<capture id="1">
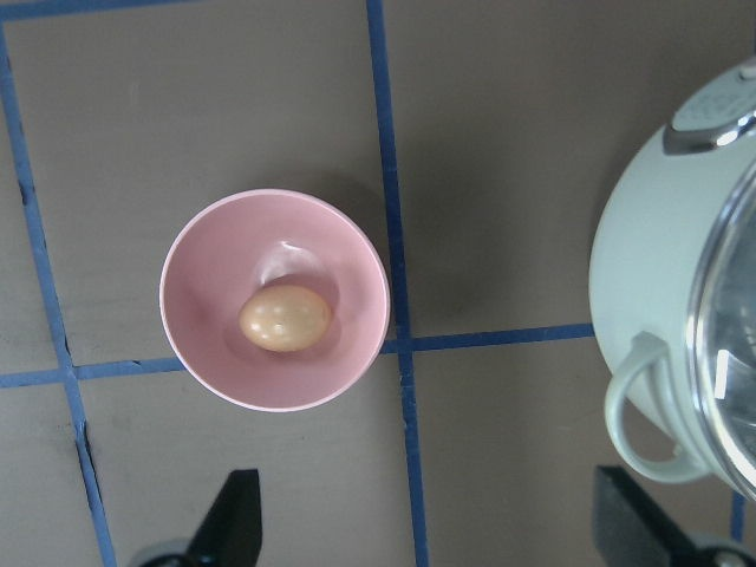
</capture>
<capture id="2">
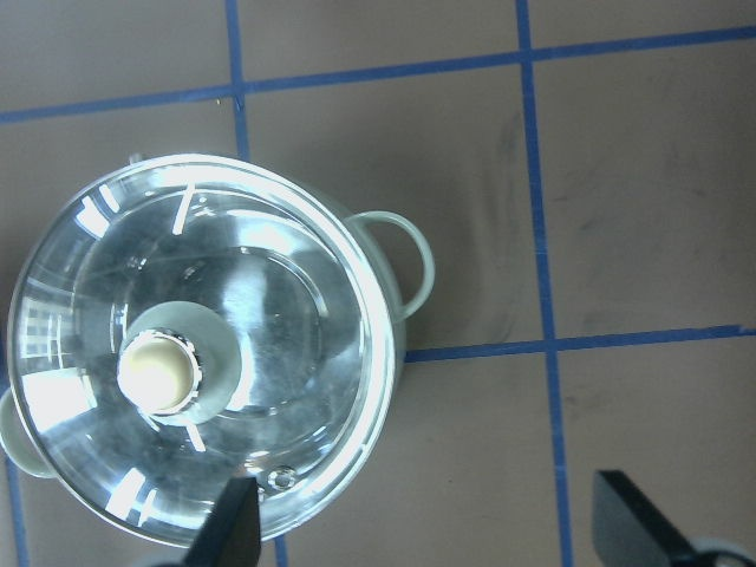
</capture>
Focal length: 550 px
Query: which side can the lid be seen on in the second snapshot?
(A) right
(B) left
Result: (B) left
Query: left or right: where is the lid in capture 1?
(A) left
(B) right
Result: (B) right
